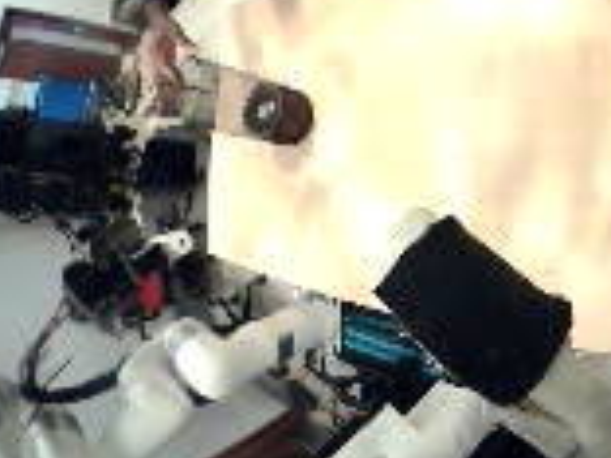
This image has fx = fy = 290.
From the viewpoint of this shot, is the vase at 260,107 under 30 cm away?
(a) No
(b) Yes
(a) No

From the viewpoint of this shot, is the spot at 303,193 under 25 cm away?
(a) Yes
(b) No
(b) No

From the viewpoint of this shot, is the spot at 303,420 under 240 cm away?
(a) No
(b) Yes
(b) Yes

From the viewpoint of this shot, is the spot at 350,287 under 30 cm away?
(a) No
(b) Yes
(a) No

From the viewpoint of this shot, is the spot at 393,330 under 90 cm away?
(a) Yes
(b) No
(a) Yes

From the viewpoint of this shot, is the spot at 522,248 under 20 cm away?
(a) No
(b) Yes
(a) No

